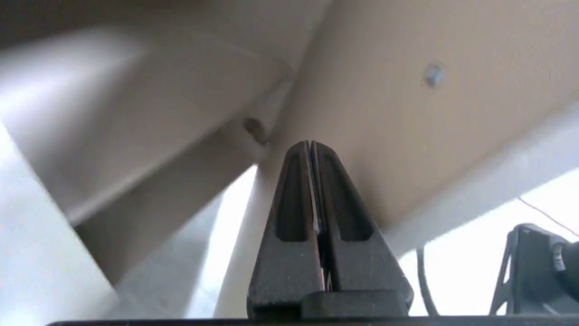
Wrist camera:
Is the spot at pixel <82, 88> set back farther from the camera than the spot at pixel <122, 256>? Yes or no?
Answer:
No.
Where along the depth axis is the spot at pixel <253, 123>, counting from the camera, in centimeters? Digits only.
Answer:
60.5
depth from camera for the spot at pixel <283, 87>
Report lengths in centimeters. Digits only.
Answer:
50.3
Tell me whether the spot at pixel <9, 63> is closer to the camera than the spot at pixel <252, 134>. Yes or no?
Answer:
Yes.
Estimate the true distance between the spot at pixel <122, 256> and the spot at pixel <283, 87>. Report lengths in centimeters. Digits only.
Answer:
39.9
